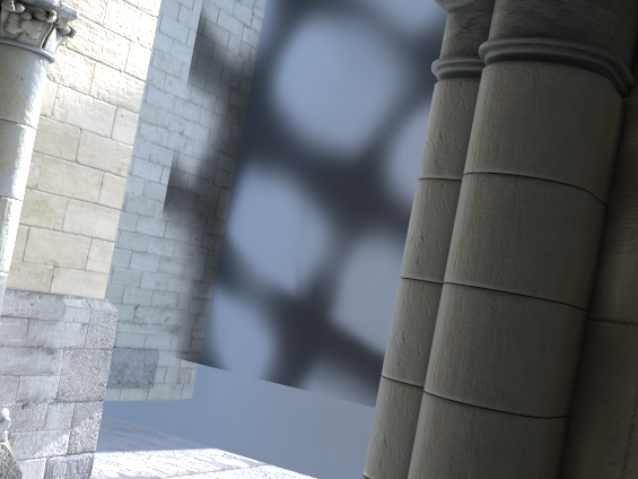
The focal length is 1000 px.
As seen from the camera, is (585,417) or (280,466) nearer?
(585,417)

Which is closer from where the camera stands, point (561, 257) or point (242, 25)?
point (561, 257)

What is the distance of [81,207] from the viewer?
12.8 feet

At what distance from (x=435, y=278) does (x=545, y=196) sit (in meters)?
0.34

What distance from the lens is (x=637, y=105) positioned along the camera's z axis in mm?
2247

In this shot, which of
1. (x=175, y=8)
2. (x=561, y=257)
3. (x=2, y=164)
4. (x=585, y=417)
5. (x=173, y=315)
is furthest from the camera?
(x=175, y=8)

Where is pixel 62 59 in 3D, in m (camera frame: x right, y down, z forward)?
(-0.96, -0.68, 3.69)

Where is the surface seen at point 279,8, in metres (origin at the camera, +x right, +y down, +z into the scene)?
(-0.18, -1.05, 4.57)

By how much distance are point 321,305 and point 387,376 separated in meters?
1.99

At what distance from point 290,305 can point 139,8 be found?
141cm

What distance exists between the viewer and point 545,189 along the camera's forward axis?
6.64 ft

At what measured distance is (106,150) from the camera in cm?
399

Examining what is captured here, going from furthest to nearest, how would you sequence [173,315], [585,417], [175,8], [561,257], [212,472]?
[175,8] > [212,472] > [173,315] > [585,417] > [561,257]

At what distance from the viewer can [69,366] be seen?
154 inches

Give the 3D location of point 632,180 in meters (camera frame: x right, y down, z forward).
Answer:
(0.67, -0.13, 2.21)

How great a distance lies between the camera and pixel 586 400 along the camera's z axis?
2.21 meters

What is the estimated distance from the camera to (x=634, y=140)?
2233mm

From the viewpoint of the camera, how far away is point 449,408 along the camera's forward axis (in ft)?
6.67

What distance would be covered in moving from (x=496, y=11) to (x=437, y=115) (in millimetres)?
281

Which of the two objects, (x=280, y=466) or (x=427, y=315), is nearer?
(x=427, y=315)

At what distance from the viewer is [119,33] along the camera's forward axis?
13.0ft

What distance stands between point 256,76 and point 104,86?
34.6 inches

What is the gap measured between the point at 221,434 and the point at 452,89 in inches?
291
